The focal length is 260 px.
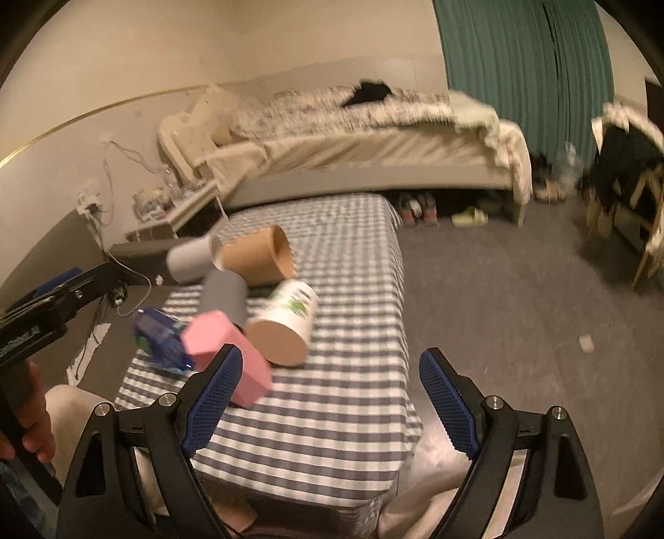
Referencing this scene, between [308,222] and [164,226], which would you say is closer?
[308,222]

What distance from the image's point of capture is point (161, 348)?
24.2 centimetres

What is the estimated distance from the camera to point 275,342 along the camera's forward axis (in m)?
0.250

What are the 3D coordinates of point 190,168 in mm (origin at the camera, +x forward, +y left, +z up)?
(1328, 887, 692)

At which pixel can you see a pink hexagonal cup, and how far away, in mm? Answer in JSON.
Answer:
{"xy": [250, 369], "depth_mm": 224}

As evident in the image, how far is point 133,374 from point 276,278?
0.897 feet

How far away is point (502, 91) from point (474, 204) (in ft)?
5.930

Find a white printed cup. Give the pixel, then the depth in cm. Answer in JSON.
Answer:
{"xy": [284, 324], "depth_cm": 23.5}

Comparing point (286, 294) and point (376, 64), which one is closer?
point (286, 294)

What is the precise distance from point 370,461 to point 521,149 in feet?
4.934

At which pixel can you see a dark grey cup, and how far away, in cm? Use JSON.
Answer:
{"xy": [224, 297], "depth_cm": 28.7}

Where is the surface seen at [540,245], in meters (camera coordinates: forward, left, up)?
(1.077, -1.173, 0.186)

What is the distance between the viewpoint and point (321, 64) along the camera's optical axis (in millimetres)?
1913

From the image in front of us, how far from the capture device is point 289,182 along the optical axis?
4.271 ft

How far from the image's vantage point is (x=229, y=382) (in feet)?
0.317

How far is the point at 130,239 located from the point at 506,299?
1783mm

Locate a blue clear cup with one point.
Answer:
[160,338]

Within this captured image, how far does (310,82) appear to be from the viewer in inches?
80.83

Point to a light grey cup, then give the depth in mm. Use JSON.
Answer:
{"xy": [189, 261], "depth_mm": 395}

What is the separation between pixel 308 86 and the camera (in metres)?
2.080

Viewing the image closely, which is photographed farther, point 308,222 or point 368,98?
point 368,98

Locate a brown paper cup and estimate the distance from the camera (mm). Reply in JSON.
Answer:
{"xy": [257, 259], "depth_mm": 333}

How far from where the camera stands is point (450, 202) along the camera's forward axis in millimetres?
1496
